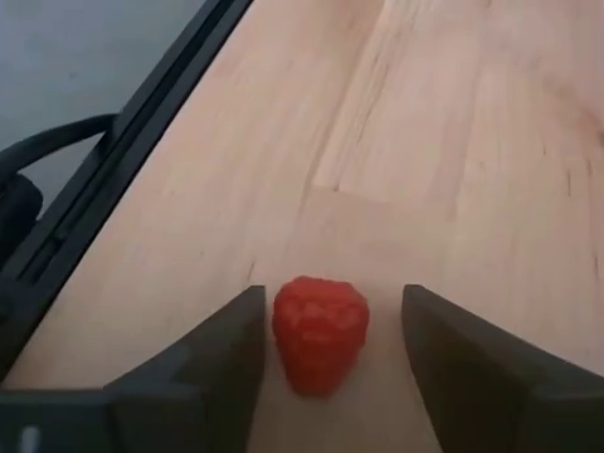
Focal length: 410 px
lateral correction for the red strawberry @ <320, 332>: 0.3 in to the left
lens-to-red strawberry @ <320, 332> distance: 3.2 in
